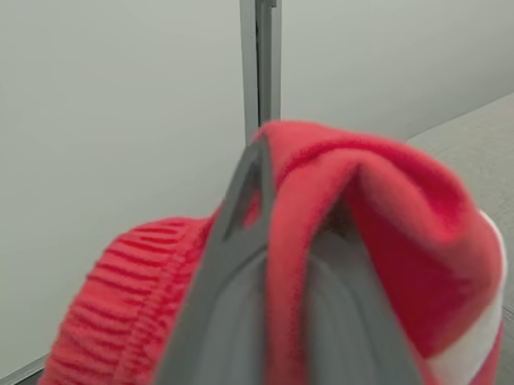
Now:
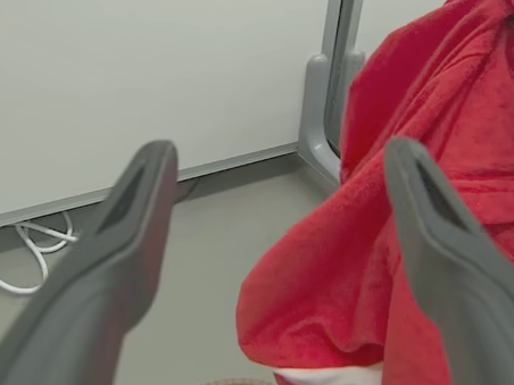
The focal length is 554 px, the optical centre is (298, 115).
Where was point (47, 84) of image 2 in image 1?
out of view
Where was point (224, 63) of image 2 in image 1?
[143, 196]
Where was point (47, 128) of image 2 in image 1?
out of view
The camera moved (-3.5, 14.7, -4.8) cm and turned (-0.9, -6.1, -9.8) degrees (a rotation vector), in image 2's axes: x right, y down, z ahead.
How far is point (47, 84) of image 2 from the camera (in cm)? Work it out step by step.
In image 1: out of view, so can't triangulate
Depth by eye ≈ 69.4 cm
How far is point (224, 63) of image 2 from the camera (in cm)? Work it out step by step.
In image 1: (143, 196)
Lens distortion: small
With the camera's turn undone = (143, 196) rotated by (0.9, 6.1, 9.8) degrees = (195, 163)
Disparity in y = 163 − 63 = 100 px
Pixels from centre = 163 − 115 = 48 px
Depth = (focal length × move down − pixels from centre × move ahead) ÷ disparity = (554 × 14.7 − 48 × (-4.8)) ÷ 100 = (8143.8 − (-230.4)) ÷ 100 = 8374.2 ÷ 100 = 83.7 cm
